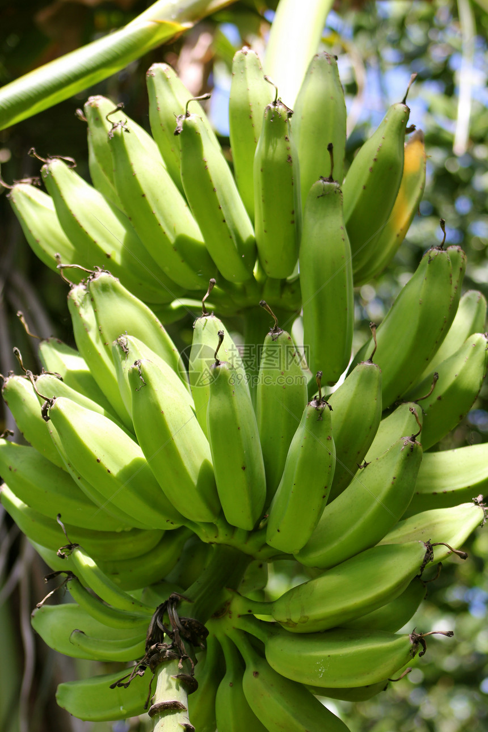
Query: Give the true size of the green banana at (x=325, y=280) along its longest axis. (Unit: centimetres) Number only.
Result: 15.5
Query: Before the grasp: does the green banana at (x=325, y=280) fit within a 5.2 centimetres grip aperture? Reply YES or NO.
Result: YES
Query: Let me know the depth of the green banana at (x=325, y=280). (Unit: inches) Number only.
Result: 23.0
